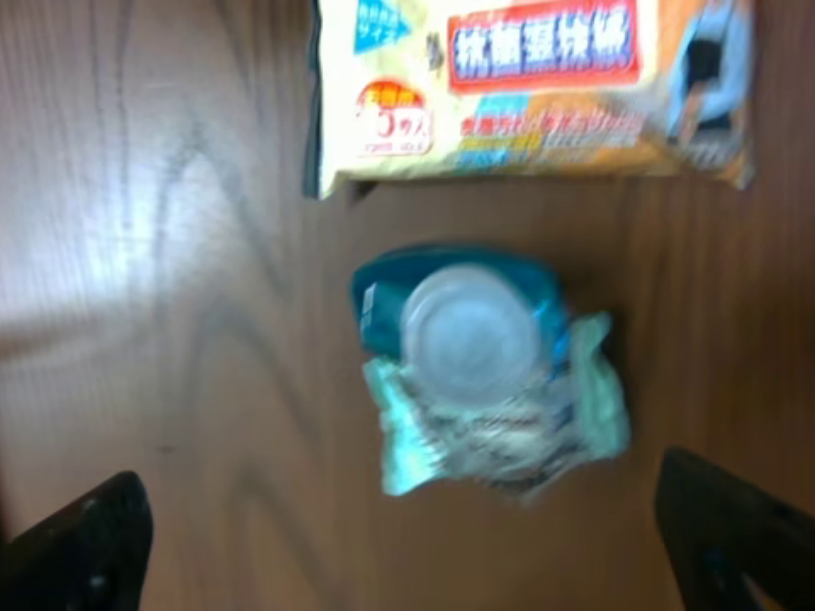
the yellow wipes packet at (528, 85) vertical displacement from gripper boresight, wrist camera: up 2 inches
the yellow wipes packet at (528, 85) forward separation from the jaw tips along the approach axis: 7 inches
